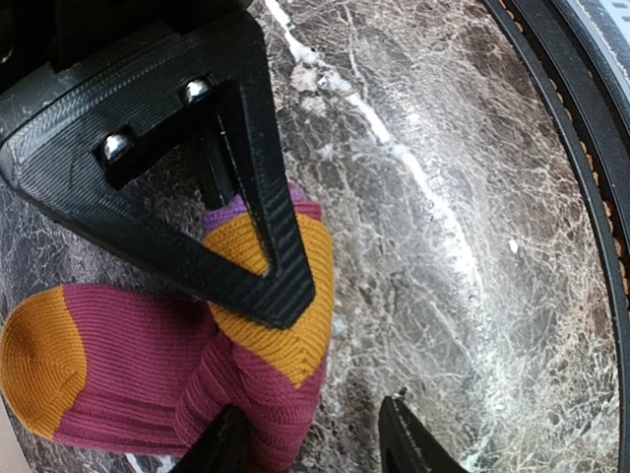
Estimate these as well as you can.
The camera is separated from the surface at x=583, y=303 by 4.0 in.
The surface at x=293, y=154 appears at a camera distance of 4.9 in.
The distance between the lens and the surface at x=118, y=352 is 4.4 in.
The surface at x=533, y=28 appears at a camera distance of 4.6 in.
The depth of the surface at x=235, y=132 is 3.1 in.
The distance between the lens and the surface at x=140, y=333 is 4.4 in.
